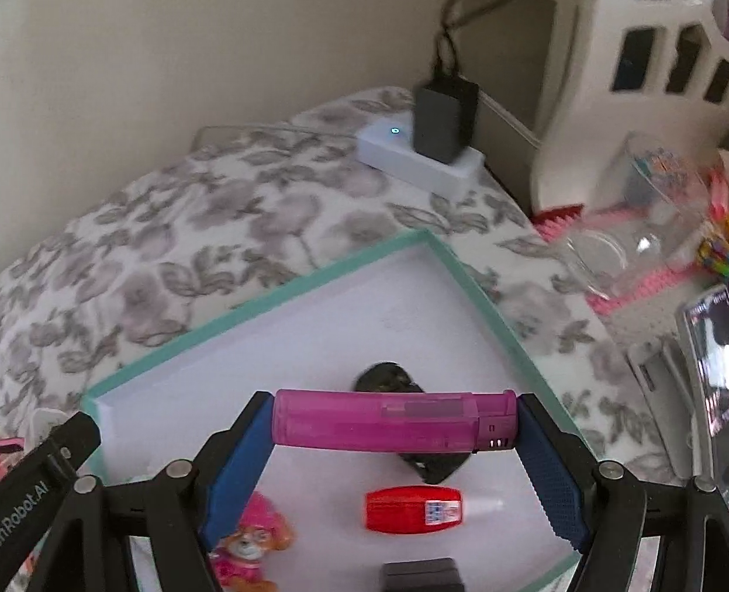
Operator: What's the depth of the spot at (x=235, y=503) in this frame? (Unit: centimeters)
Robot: 7.3
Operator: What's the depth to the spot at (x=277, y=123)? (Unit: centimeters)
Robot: 39.2
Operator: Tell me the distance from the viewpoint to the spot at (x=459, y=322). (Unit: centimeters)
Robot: 23.0
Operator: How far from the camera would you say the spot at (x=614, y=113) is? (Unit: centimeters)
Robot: 21.7
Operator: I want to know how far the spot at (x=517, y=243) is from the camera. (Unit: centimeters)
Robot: 26.3
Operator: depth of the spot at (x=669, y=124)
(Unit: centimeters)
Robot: 24.6
